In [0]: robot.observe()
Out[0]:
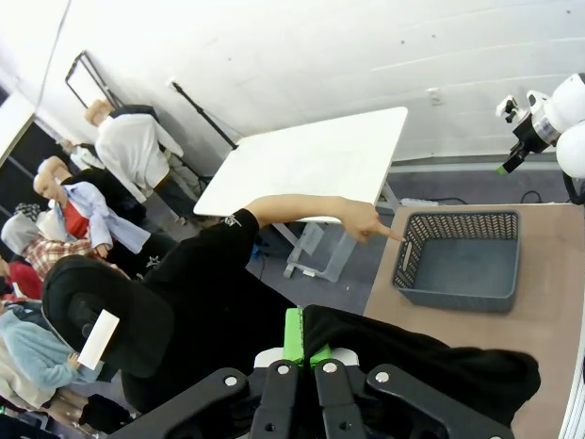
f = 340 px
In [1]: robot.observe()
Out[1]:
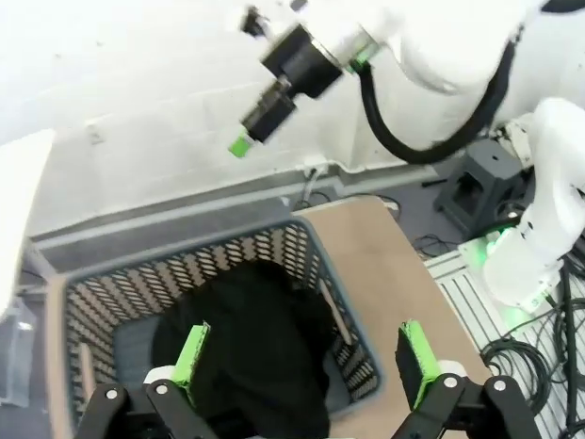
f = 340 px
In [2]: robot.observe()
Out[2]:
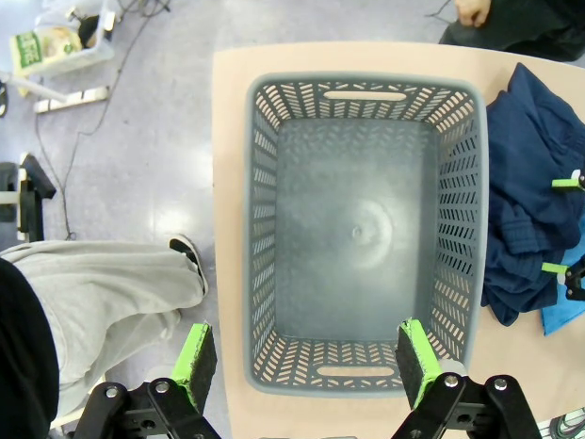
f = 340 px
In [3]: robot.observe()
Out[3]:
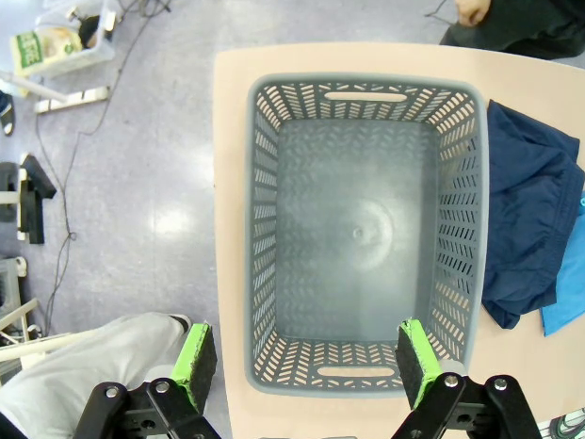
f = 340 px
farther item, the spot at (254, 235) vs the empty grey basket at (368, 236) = empty grey basket at (368, 236)
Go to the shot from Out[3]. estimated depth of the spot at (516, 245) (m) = 0.34
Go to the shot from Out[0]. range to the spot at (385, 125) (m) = 1.35
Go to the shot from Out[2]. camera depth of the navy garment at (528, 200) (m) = 0.30
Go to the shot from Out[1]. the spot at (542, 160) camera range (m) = 0.42
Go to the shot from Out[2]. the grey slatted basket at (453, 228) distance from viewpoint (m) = 0.35
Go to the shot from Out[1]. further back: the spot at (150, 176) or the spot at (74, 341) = spot at (150, 176)
